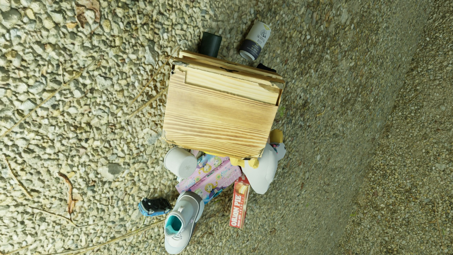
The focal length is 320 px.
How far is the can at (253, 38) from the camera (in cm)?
105.3
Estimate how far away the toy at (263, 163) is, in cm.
118.1
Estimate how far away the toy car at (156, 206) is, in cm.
100.7
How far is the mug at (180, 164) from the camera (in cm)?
100.8
